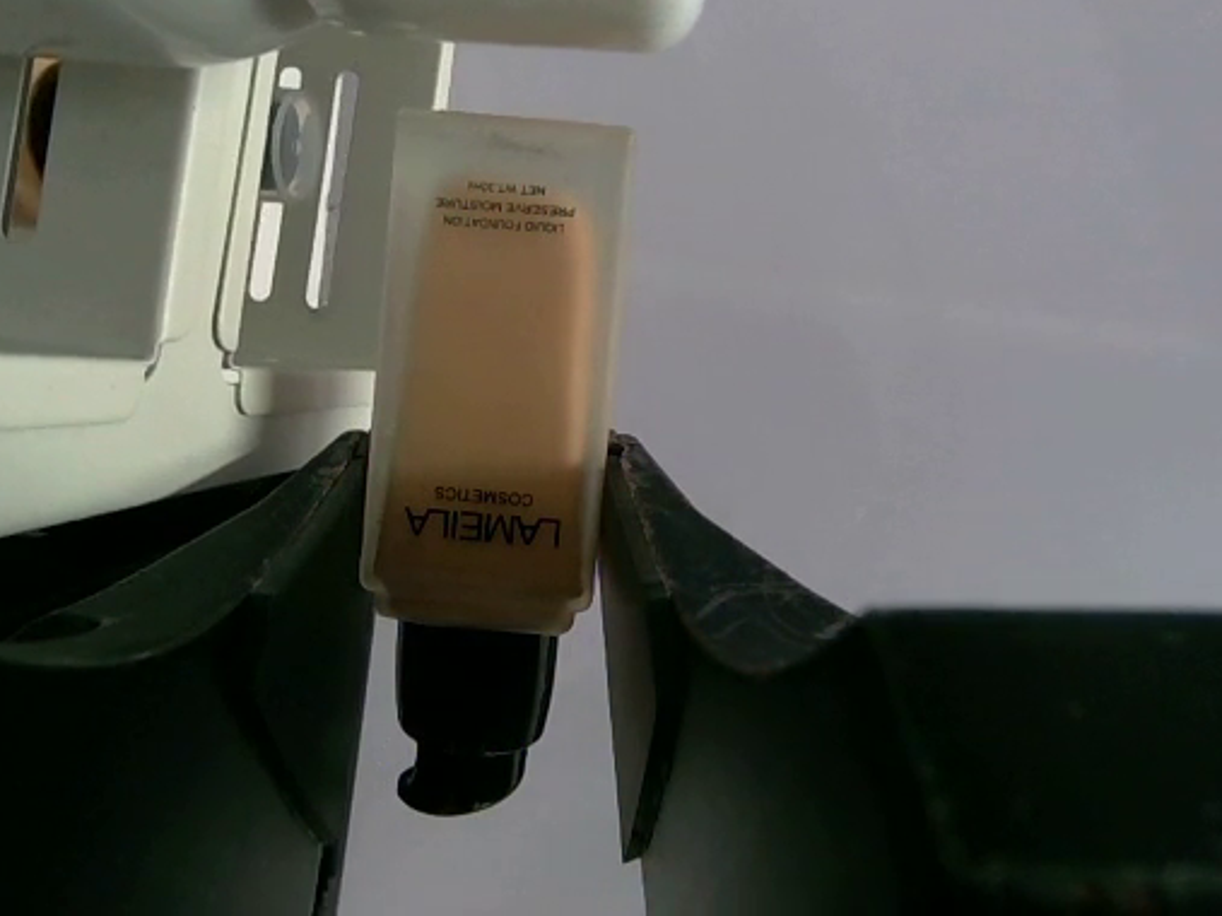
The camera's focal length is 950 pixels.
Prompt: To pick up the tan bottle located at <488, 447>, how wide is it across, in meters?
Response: 0.030 meters

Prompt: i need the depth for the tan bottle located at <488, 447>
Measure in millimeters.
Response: 123 millimeters

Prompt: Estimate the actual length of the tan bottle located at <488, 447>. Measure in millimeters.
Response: 66 millimeters

